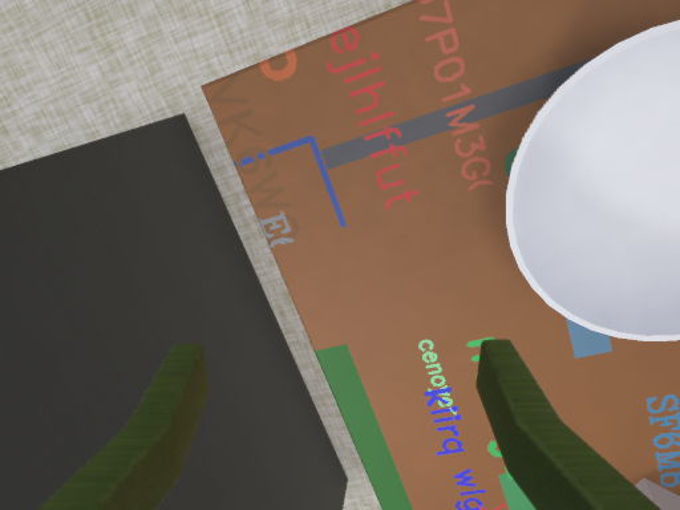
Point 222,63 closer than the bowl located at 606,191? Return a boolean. false
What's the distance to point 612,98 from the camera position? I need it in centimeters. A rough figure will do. 24 centimeters
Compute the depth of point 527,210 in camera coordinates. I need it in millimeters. 249 millimeters
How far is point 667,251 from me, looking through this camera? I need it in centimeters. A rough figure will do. 26 centimeters
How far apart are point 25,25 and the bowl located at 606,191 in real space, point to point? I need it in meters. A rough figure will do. 1.05 meters
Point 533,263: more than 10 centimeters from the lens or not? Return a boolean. true
